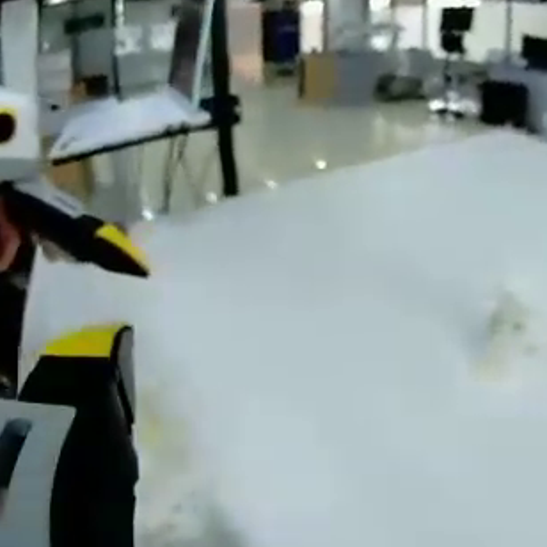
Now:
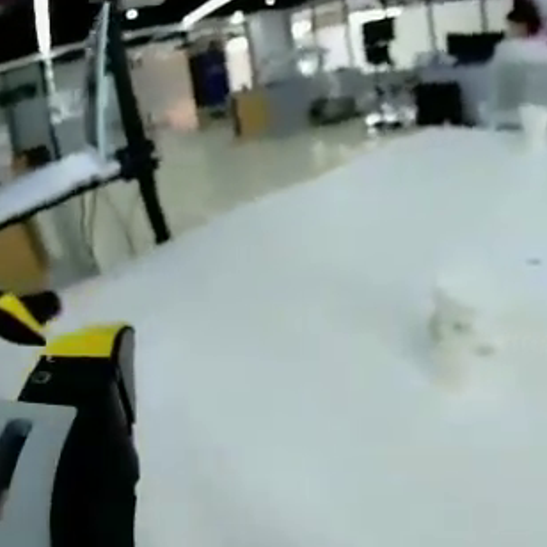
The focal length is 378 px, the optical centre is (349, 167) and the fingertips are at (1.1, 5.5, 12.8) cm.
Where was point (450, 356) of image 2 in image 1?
[496, 357]
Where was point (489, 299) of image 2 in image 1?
[539, 308]
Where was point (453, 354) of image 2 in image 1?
[500, 354]
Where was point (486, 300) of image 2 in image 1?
[537, 309]
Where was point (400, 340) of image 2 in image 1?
[447, 336]
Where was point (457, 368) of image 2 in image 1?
[497, 368]
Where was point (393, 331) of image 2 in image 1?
[446, 324]
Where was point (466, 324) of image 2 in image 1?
[519, 328]
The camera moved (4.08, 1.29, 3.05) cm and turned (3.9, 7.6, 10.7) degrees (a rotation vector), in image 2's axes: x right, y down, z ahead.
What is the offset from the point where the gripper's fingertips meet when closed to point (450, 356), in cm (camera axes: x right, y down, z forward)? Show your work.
Same point in image 1: (496, 357)
Lens distortion: too large to triangulate
Depth ≈ 24.1 cm
Right of the camera ≈ 7.2 cm
Down from the camera ≈ 13.6 cm
Offset = (right, down, depth) - fingertips = (7.2, 13.6, 24.1) - (1.1, 5.5, 12.8) = (6.1, 8.1, 11.3) cm
Between the fingers? no
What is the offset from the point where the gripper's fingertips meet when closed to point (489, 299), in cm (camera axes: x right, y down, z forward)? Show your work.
Same point in image 1: (539, 308)
Lens distortion: too large to triangulate
Depth ≈ 23.4 cm
Right of the camera ≈ 9.5 cm
Down from the camera ≈ 9.0 cm
Offset = (right, down, depth) - fingertips = (9.5, 9.0, 23.4) - (1.1, 5.5, 12.8) = (8.4, 3.5, 10.6) cm
Between the fingers? no
